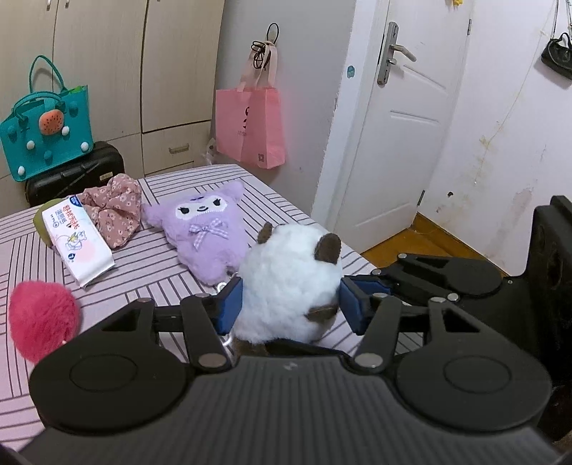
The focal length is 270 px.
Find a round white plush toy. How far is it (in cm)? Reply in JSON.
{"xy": [290, 275], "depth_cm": 13.7}
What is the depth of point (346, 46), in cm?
57.0
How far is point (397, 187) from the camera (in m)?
1.141
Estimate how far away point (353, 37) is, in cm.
55.7
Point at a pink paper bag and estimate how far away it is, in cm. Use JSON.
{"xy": [249, 117], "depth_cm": 81.7}
